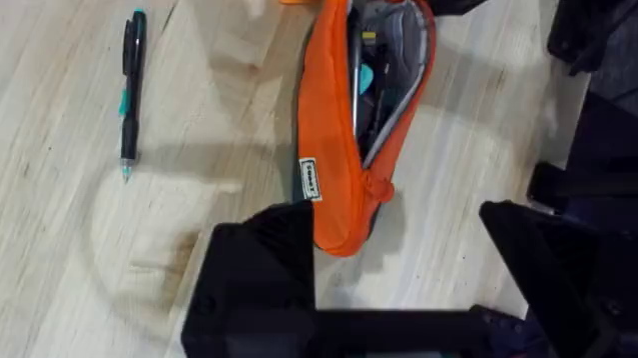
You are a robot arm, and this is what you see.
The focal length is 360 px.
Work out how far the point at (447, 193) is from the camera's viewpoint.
38.6 centimetres
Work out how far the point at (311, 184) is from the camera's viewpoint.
31.0 centimetres
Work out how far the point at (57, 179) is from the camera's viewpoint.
30.1 centimetres
